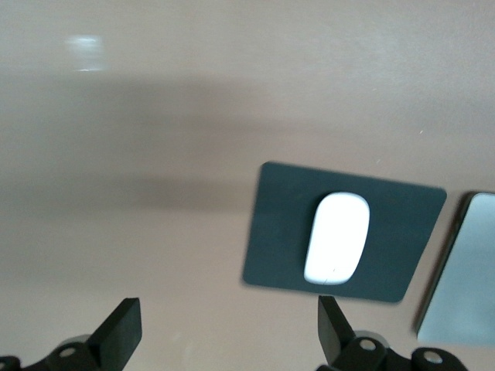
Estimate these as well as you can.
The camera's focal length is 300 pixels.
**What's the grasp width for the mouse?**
~2.3 inches

